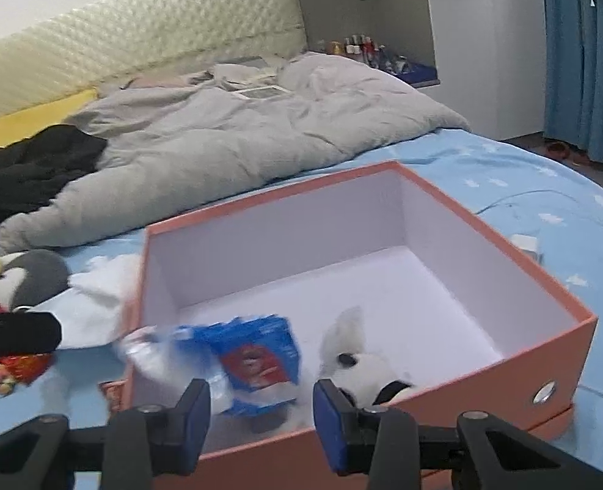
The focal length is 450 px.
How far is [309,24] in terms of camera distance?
1.923 meters

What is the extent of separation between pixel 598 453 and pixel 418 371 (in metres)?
0.179

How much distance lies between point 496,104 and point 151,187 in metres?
1.813

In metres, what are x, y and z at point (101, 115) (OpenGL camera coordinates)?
(-0.513, 0.347, -1.070)

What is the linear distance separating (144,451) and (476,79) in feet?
6.976

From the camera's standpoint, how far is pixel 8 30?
5.100 ft

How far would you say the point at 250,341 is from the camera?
0.322m

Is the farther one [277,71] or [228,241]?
[277,71]

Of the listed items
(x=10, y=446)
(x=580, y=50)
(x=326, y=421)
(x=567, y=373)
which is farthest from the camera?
(x=580, y=50)

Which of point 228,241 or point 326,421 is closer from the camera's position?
point 326,421

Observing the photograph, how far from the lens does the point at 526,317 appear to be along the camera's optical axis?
323mm

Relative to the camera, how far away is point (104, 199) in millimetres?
705

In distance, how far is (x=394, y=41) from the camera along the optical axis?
1.976m

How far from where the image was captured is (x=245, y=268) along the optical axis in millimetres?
536

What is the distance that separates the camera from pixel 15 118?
159.8 cm

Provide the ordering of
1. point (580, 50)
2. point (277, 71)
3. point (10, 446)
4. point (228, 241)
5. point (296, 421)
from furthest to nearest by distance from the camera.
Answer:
1. point (580, 50)
2. point (277, 71)
3. point (228, 241)
4. point (296, 421)
5. point (10, 446)

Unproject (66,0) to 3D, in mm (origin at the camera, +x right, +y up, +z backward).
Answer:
(-994, 1107, -1598)

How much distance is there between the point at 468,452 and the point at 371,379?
0.810 feet

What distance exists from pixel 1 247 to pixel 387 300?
62.7 centimetres

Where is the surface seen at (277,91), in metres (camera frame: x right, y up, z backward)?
(-0.065, 0.446, -1.263)

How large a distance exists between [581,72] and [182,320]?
2176mm

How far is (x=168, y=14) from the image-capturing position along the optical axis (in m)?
1.711

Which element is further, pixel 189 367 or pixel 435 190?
pixel 435 190
